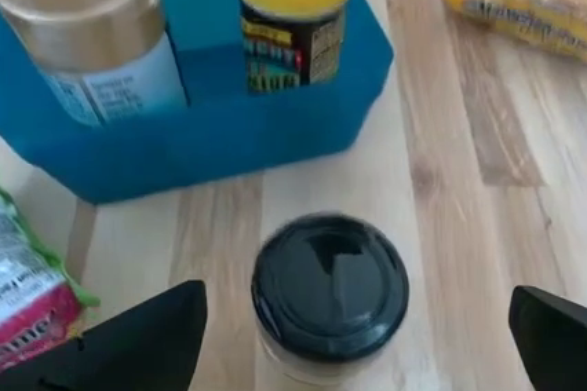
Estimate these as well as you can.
> After rotating the image 180 degrees, would the lid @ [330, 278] be shown higher than the yellow-lidded jar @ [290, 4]?
Yes
> If the picture were rotated 90 degrees clockwise, would the yellow noodle packet @ [578, 15] appear above or below the lid?
Below
> Suppose I rotate this shot 90° clockwise to make it portrait. Will the lid sit lower or higher in the frame than the yellow noodle packet @ [578, 15]?
Higher
